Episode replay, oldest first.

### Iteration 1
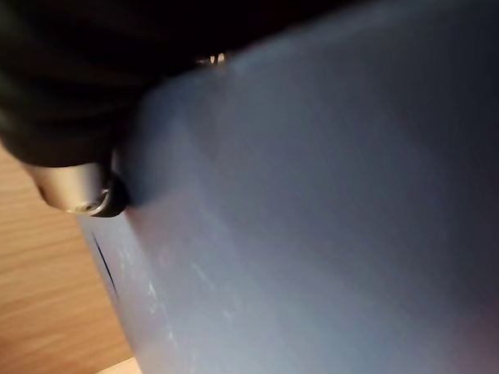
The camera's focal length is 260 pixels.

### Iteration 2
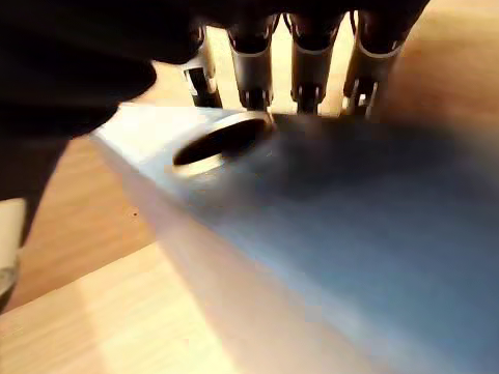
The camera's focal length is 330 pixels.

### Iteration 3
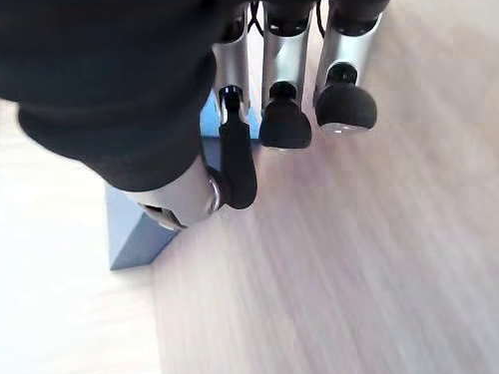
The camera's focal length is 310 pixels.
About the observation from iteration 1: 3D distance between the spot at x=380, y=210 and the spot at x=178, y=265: 2.6in
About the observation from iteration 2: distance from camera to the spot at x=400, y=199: 2.5in
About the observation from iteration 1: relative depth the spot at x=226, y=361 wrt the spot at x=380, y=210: 1.7in
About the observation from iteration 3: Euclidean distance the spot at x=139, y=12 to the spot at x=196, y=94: 0.9in
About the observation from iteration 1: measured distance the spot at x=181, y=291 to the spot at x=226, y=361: 1.0in
